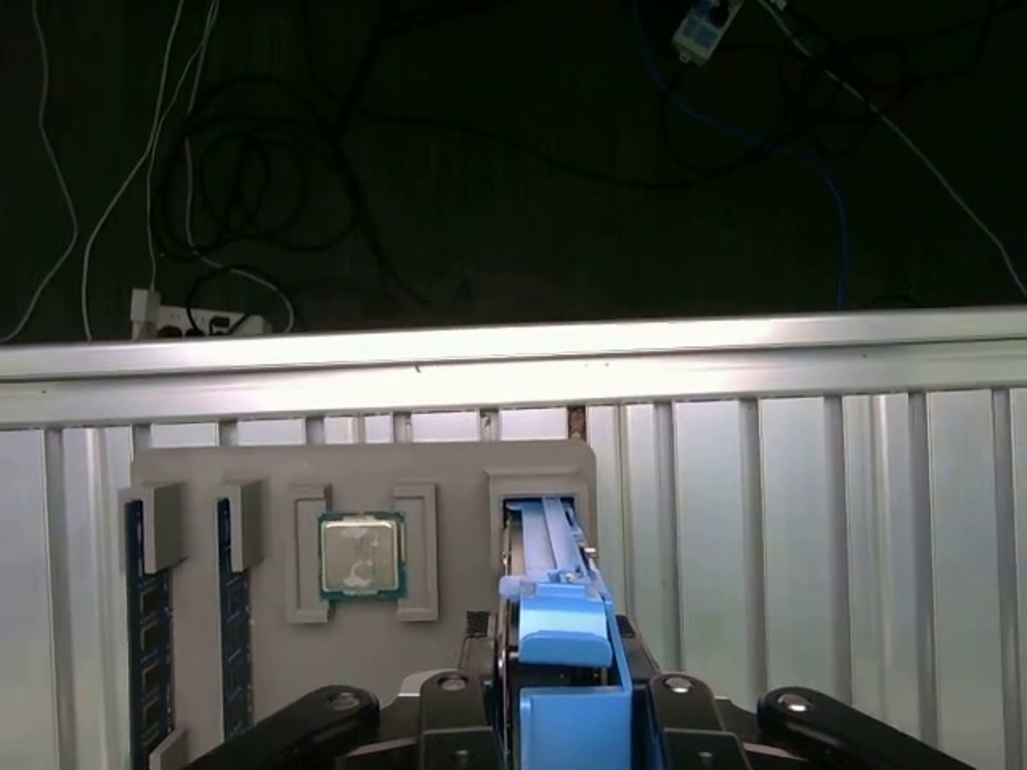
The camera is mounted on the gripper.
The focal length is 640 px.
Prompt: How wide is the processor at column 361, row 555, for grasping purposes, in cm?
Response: approx. 3.6 centimeters

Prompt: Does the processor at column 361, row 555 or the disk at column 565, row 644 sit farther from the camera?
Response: the processor

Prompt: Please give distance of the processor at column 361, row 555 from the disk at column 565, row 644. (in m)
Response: approx. 0.168 meters

